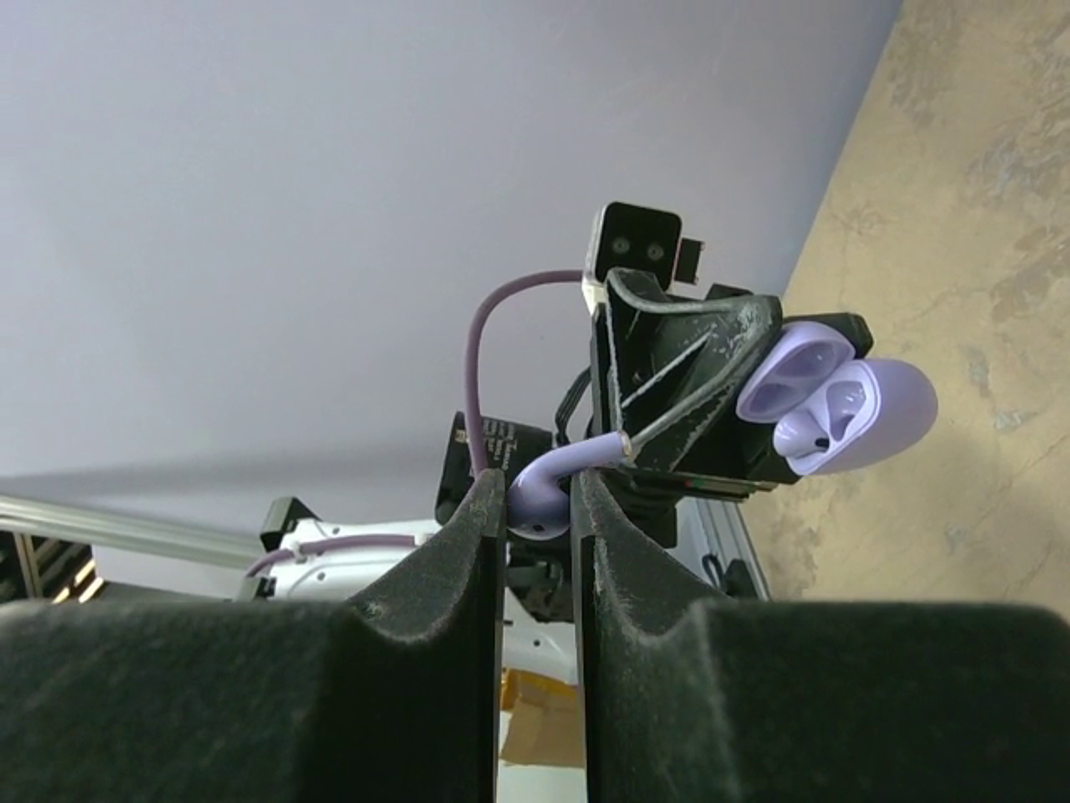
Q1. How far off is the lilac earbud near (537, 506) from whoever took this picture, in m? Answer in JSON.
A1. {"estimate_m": 0.15}

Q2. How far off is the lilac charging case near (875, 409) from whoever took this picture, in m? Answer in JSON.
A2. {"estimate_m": 0.18}

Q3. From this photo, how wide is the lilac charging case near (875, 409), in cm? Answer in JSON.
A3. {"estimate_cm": 3}

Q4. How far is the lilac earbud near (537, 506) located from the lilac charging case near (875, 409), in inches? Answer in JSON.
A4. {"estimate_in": 4}

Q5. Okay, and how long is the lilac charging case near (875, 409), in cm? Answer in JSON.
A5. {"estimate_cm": 5}

